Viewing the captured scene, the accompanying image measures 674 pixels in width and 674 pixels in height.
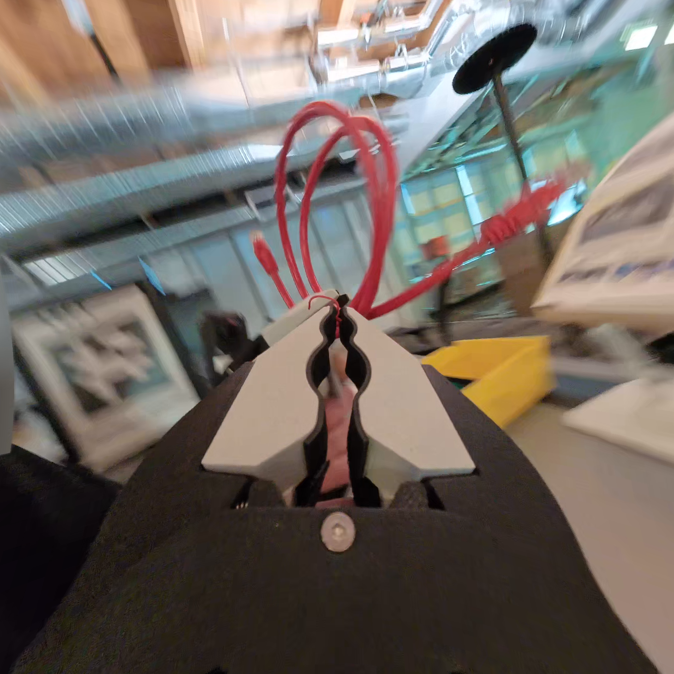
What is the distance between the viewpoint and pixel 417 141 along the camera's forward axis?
12.304 feet

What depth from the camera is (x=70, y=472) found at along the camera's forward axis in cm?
32.8

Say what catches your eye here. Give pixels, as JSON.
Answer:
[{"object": "thin red twist tie", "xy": [337, 308]}]

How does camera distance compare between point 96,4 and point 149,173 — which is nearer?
point 96,4

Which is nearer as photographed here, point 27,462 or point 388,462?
point 388,462

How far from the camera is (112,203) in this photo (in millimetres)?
2954

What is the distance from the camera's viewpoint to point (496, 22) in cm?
229.1

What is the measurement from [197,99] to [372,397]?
123.44 inches

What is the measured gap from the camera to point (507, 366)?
0.489 meters

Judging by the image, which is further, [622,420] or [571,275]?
[571,275]

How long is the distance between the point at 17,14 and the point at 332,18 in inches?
87.42

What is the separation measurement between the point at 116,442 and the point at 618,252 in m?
0.861

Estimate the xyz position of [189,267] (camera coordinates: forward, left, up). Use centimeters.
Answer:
(480.5, 248.1, 117.5)

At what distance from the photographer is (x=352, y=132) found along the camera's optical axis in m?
0.128

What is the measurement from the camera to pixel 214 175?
3146mm

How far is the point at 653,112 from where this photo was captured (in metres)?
2.854

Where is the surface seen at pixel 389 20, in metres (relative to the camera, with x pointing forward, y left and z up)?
(2.448, -0.449, 2.717)

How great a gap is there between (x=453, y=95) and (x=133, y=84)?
296.1 centimetres
